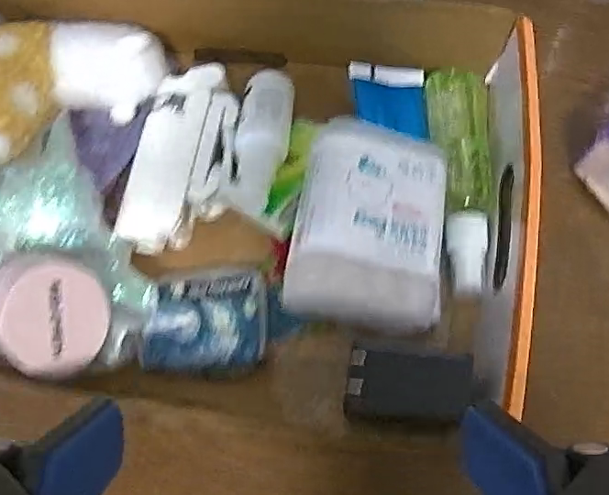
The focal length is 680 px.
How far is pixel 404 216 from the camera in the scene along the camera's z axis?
0.29 metres

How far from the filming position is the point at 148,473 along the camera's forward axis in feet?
1.08

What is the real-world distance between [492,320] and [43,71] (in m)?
0.27

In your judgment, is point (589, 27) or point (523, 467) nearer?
point (523, 467)

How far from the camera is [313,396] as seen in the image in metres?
0.34

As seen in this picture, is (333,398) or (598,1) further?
(598,1)

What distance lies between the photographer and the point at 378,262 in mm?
283

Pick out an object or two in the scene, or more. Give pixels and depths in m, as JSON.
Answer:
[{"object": "pink round tin", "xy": [48, 314], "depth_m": 0.294}, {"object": "white wipes pack", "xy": [369, 223], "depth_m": 0.284}, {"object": "orange-rimmed cardboard box", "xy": [525, 177], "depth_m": 0.303}, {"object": "black block", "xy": [410, 383], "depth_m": 0.279}, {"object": "plush toy", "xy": [38, 81], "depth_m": 0.340}]

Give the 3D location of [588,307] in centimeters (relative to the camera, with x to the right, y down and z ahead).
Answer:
(15.4, 3.2, 34.7)

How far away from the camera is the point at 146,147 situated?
358mm

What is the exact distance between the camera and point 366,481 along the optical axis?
0.32m

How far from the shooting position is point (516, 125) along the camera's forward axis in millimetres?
328

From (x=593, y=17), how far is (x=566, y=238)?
0.17 meters

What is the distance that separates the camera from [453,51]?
36.6cm

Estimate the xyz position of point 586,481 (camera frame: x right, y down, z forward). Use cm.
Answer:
(3.8, 3.1, 8.1)

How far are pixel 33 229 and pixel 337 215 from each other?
0.518ft

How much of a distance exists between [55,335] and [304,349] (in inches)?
4.89
